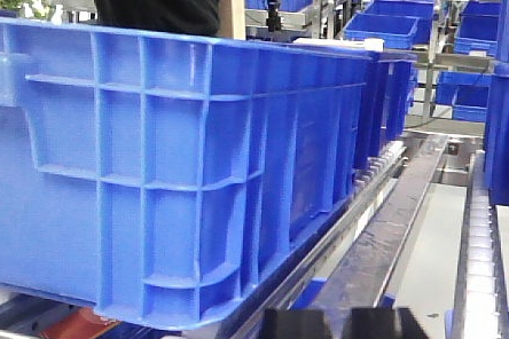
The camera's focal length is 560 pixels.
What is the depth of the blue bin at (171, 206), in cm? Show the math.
True size ≈ 16.0 cm
Opposite edges: (159, 327), (188, 37)
Size in pixels = √((188 − 159)² + (327 − 37)²) = 291 px
Depth = focal length × true size / size in pixels = 560 × 16.0 / 291 = 30.8 cm
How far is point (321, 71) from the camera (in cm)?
46.1
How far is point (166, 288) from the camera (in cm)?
31.3
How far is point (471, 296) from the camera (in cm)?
43.3
